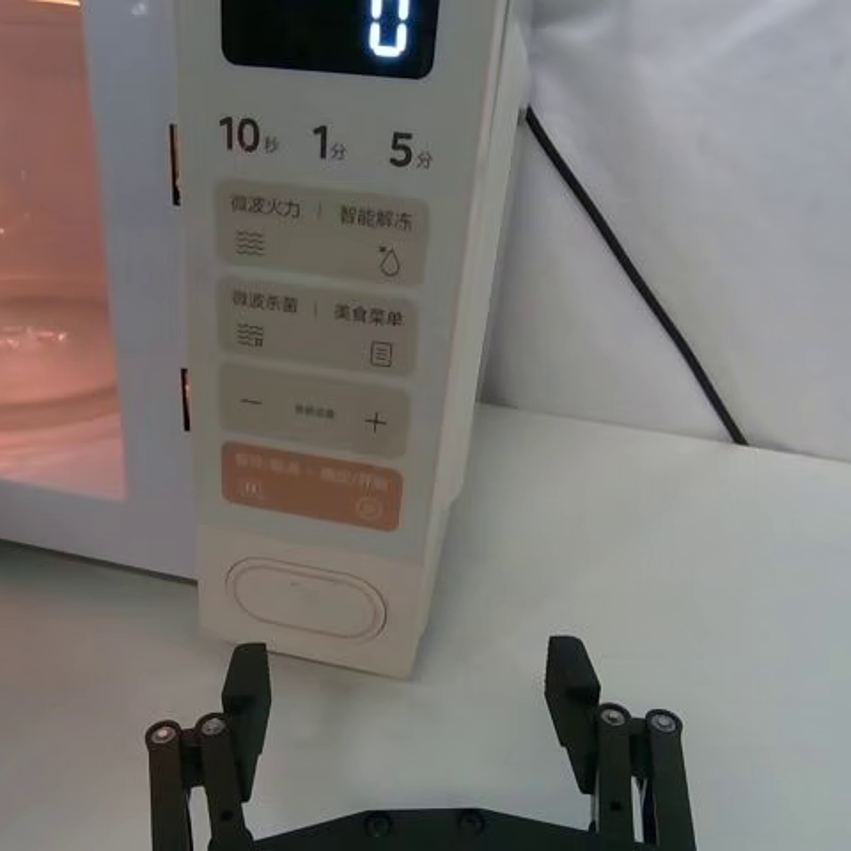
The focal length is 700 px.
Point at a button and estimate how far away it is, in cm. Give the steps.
Location: (288, 594)
Endpoints: (228, 583), (386, 615)
Size in the image = sqrt((386 - 228)**2 + (615 - 583)**2) = 161 px
True size ~ 5.5 cm
Distance = focal length * true size / size in the image = 700 * 5.5 / 161 = 23.9 cm
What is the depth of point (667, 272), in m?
0.437
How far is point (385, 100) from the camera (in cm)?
16.4
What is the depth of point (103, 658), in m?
0.263
